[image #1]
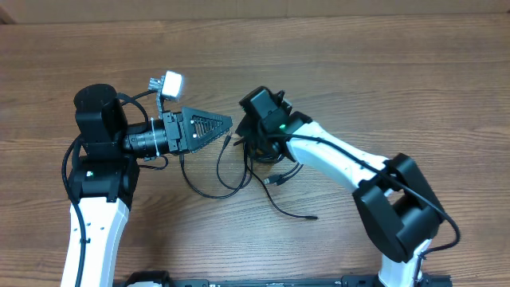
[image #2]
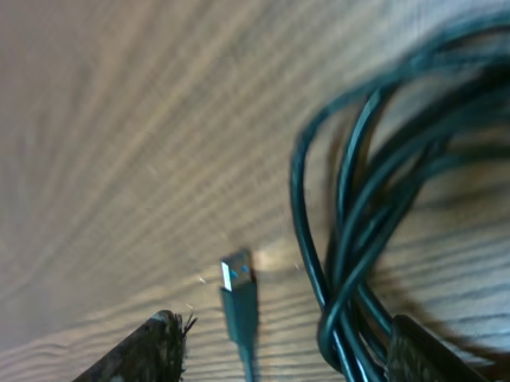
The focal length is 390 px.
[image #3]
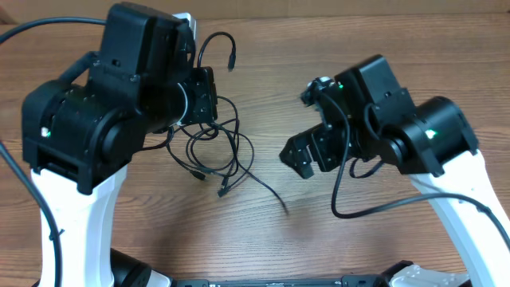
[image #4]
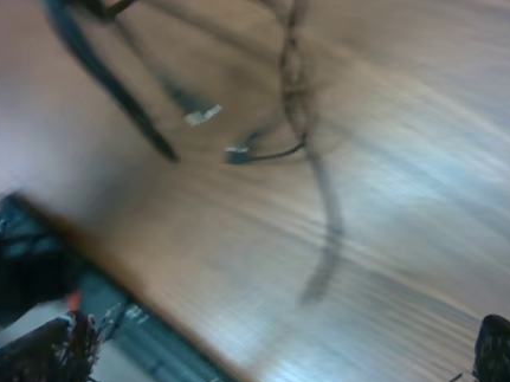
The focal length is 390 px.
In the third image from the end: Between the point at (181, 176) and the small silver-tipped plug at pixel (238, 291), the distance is 0.060 m.
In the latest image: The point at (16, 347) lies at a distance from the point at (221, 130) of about 0.384 m.
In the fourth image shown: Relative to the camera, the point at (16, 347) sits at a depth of 0.075 m.
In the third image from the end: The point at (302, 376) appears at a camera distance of 0.170 m.
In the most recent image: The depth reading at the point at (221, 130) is 0.447 m.
